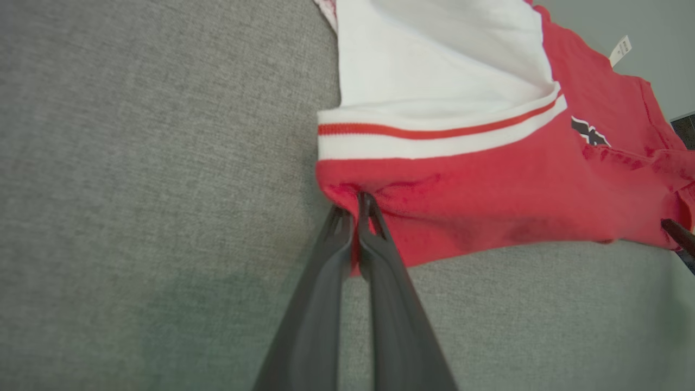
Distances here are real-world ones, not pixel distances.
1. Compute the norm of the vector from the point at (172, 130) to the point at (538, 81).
8.0 inches.
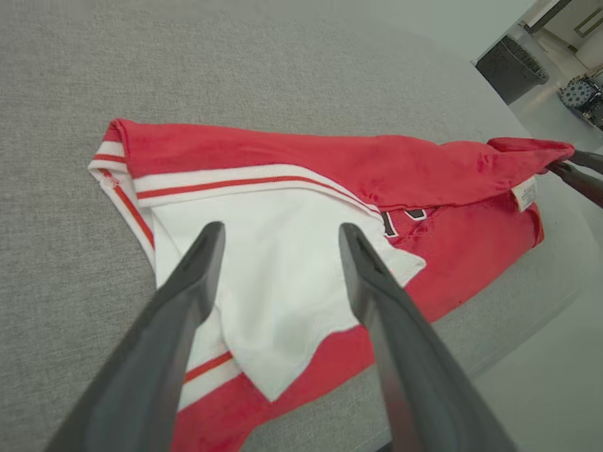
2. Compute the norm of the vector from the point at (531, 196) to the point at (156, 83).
14.7 inches.
